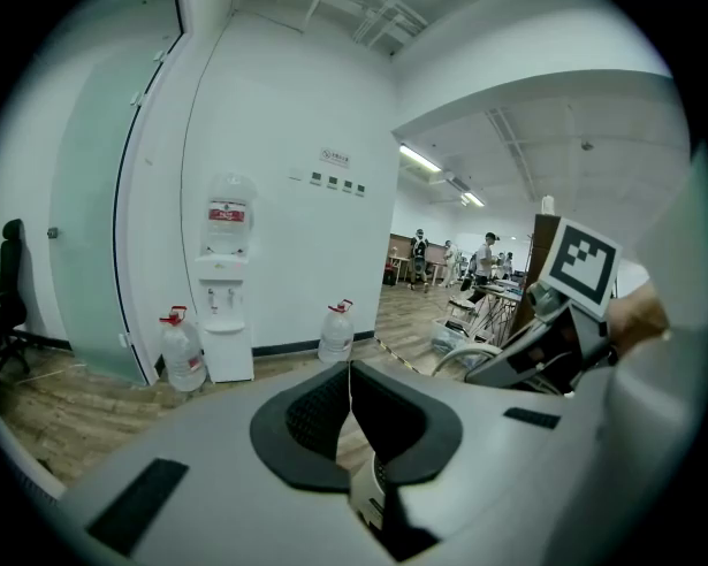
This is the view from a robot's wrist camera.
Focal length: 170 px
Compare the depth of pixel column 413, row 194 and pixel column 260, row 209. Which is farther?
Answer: pixel column 413, row 194
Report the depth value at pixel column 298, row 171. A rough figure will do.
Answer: approximately 1062 mm
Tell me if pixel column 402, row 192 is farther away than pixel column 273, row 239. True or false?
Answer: true
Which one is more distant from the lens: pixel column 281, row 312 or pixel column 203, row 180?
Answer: pixel column 281, row 312
